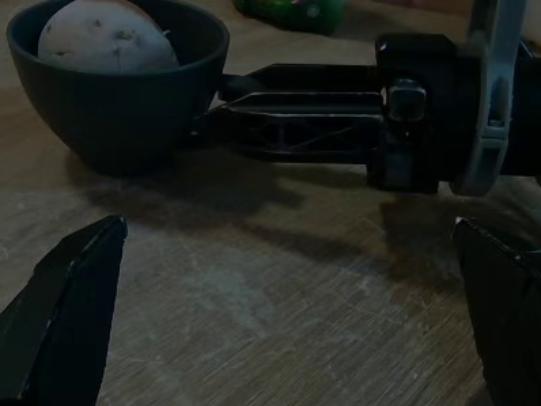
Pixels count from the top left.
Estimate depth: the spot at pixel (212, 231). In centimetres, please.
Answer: 23.9
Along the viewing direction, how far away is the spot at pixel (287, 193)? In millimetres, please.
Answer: 266
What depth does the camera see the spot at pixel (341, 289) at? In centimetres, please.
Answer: 22.1
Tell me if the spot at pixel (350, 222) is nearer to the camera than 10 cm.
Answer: no
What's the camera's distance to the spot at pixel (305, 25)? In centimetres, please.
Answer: 43.8
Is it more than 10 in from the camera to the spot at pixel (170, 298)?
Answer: no
